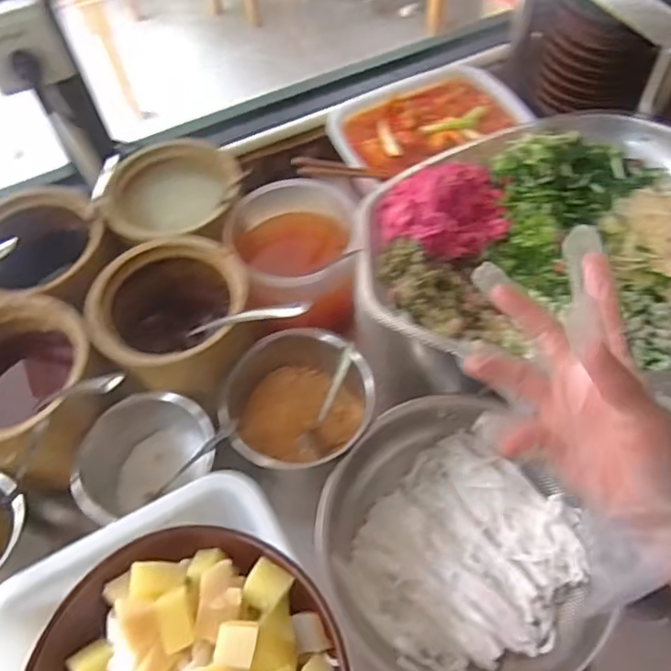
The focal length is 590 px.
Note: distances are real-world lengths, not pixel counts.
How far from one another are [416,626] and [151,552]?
31.7 cm

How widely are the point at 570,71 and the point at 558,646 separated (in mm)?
789

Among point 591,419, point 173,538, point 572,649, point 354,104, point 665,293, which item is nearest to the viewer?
point 591,419

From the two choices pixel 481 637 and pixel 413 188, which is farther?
pixel 413 188

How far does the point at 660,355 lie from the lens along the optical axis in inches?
22.30

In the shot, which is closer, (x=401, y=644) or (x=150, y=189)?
(x=401, y=644)

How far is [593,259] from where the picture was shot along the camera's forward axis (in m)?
0.372

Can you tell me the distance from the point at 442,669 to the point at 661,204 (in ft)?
1.835

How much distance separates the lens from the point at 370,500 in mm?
634

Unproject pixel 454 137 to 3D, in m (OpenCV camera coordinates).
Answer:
(0.176, -0.293, 0.858)

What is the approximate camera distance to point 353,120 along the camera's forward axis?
2.884 ft

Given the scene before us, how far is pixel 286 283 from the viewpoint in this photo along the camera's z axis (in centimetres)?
66.0

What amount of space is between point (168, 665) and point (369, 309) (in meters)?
0.386

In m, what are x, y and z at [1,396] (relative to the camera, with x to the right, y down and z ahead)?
(-0.610, 0.110, 1.094)

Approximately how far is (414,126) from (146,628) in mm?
772

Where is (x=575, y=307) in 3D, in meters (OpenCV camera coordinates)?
(0.124, -0.014, 0.302)

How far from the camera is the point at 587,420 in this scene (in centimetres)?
34.1

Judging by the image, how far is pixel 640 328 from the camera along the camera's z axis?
22.91 inches

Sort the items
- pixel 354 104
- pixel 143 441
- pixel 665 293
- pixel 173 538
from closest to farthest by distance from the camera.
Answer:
pixel 173 538 → pixel 665 293 → pixel 143 441 → pixel 354 104

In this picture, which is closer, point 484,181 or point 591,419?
point 591,419

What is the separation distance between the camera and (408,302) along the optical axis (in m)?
0.625

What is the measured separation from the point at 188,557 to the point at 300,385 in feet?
1.127

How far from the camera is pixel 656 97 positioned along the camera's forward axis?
0.726 metres
